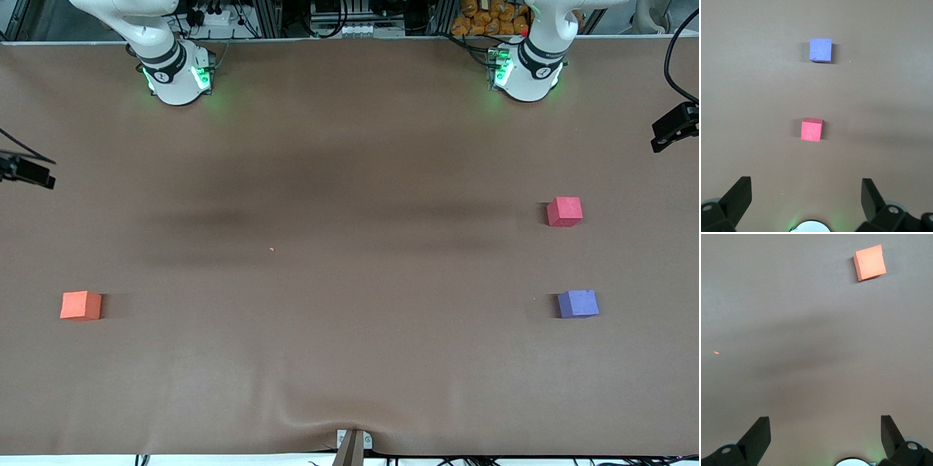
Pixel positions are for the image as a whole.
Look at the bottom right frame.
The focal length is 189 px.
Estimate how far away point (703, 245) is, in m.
0.46
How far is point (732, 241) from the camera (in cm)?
46.1
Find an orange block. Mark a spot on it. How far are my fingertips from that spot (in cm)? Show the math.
Where the fingertips would meet: at (825, 418), depth: about 16.4 cm
Orange block: at (869, 262), depth: about 44.1 cm
Forward = object depth - fingertip depth = 44.1 - 16.4 = 27.7 cm
Right of the fingertips: about 8.5 cm
Down from the fingertips: about -26.5 cm
Straight-line distance = sqrt(forward^2 + right^2 + down^2) = sqrt(27.7^2 + 8.5^2 + (-26.5)^2) = 39.3 cm
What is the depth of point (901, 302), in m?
0.51
